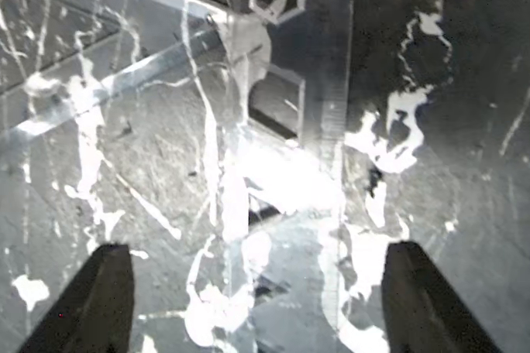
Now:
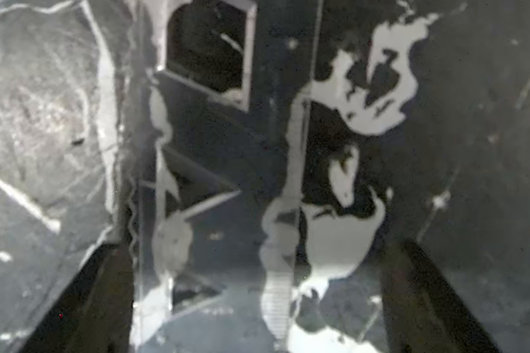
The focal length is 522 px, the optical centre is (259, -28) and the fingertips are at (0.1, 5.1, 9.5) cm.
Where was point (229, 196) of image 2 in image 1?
[294, 216]
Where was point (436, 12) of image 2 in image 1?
[431, 84]
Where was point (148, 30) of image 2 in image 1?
[236, 97]
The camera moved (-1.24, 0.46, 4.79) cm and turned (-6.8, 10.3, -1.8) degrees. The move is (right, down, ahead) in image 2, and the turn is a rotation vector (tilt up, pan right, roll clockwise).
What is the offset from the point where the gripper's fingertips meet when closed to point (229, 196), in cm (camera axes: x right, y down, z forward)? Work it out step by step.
In image 1: (294, 216)
Lens distortion: small, but non-square pixels can throw off triangulation
Estimated depth ~ 10.0 cm
Right of the camera ~ -0.6 cm
Down from the camera ~ 4.0 cm
Offset = (right, down, depth) - fingertips = (-0.6, 4.0, 10.0) - (0.1, 5.1, 9.5) = (-0.7, -1.1, 0.5) cm
Between the fingers? maybe
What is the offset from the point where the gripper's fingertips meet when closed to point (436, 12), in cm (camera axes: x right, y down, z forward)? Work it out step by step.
In image 1: (431, 84)
Lens distortion: small
With the camera's turn undone = (431, 84) rotated by (6.8, -10.3, 1.8) degrees = (327, 21)
Shift in x = 327 - 436 = -109 px
Pixels from centre = 327 - 259 = 68 px
Depth = (focal length * move right - pixels from centre * move ahead) / shift = (522 * (-1.24) - 68 * 4.79) / (-109) = (-647.28 - 325.72) / (-109) = -973 / (-109) = 8.9 cm
Right of the camera = (x - centre x) * depth / focal length = (436 - 259) * 8.9 / 522 = 3.0 cm
Down from the camera = (y - centre y) * depth / focal length = (12 - (-28)) * 8.9 / 522 = 0.7 cm
Offset = (right, down, depth) - fingertips = (3.0, 0.7, 8.9) - (0.1, 5.1, 9.5) = (2.9, -4.4, -0.6) cm
Between the fingers? no
